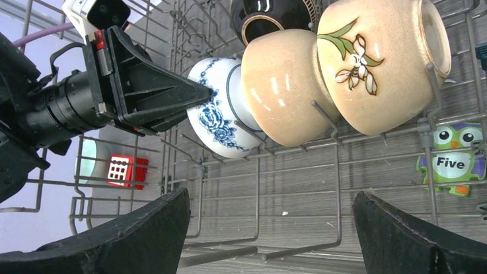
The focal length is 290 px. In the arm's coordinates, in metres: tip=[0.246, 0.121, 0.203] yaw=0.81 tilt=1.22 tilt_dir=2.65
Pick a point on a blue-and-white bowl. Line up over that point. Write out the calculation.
Blue-and-white bowl: at (217, 72)
Going straight down, the gripper lands at: (382, 217)
Gap right in the picture ≈ -0.117 m
Gap up in the picture ≈ 0.149 m
Picture right, in the arm's axes = (cos(yaw), sin(yaw)) = (cos(0.81), sin(0.81)) = (0.689, 0.724)
Picture up, in the arm's axes = (-sin(yaw), cos(yaw)) = (-0.724, 0.689)
Move = gap right × picture right + gap up × picture up = -0.117 × (0.689, 0.724) + 0.149 × (-0.724, 0.689) = (-0.188, 0.018) m
Target = tip + move = (0.246, 0.121) + (-0.188, 0.018) = (0.058, 0.139) m
Length of the move = √((-0.188)² + 0.018²) = 0.189 m
Lined up to begin with (within 0.02 m)? 0.189 ≥ 0.02, so no
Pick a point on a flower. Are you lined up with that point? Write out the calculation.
Flower: at (355, 74)
Going straight down, the gripper lands at: (382, 217)
Gap right in the picture ≈ 0.031 m (as if seen from straight overhead; perspective puts the point's pixel left of the landing spot)
Gap up in the picture ≈ 0.089 m
Picture right, in the arm's axes = (cos(yaw), sin(yaw)) = (cos(0.81), sin(0.81)) = (0.689, 0.724)
Picture up, in the arm's axes = (-sin(yaw), cos(yaw)) = (-0.724, 0.689)
Move = gap right × picture right + gap up × picture up = 0.031 × (0.689, 0.724) + 0.089 × (-0.724, 0.689) = (-0.043, 0.084) m
Target = tip + move = (0.246, 0.121) + (-0.043, 0.084) = (0.203, 0.205) m
Length of the move = √((-0.043)² + 0.084²) = 0.094 m
Lined up (within 0.02 m)? 0.094 ≥ 0.02, so no
